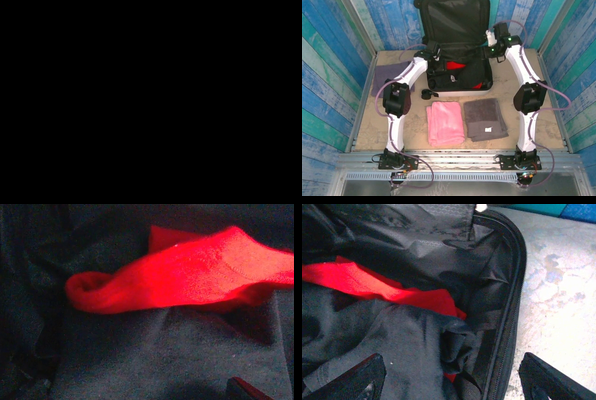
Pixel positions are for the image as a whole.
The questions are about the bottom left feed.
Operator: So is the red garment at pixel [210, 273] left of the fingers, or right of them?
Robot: right
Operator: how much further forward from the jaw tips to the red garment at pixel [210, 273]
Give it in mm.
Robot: about 68mm
